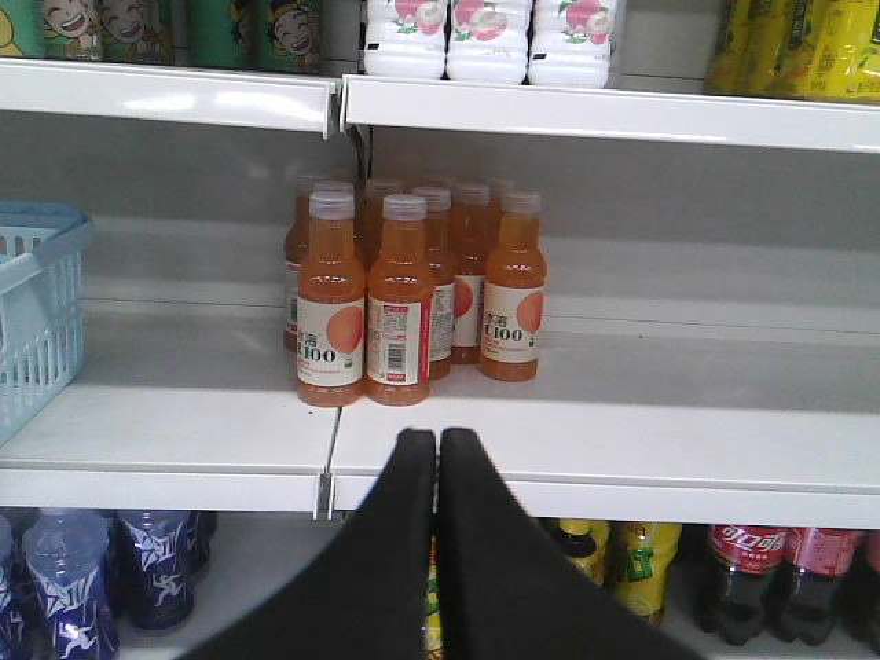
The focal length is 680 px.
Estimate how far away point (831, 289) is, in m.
0.882
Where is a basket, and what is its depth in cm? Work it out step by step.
Position in the image: (35, 223)
Edges: (47, 204), (47, 402)
Apparent span = 402 − 204 = 198 px
Real span ≈ 18.7 cm
Depth = focal length × real span ÷ apparent span = 680 × 18.7 ÷ 198 = 64.2 cm
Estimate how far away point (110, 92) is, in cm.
43.5
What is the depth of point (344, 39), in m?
0.769
